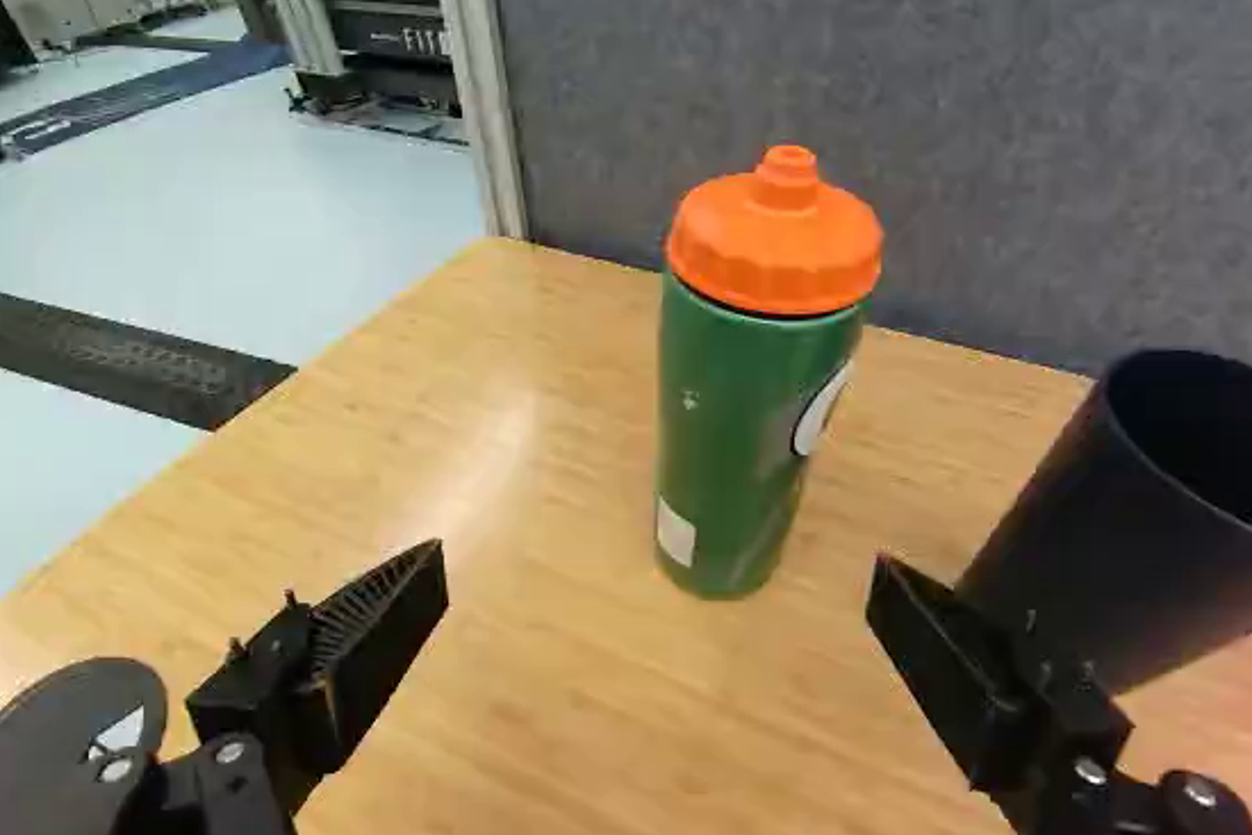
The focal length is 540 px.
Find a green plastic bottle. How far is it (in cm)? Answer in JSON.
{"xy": [775, 249], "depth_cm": 16.1}
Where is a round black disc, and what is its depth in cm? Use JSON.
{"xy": [96, 708], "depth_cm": 25.7}
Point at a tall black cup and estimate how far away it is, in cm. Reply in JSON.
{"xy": [1189, 510], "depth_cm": 14.7}
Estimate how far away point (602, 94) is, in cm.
47.3
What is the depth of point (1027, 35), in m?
0.343
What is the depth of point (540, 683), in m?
0.273
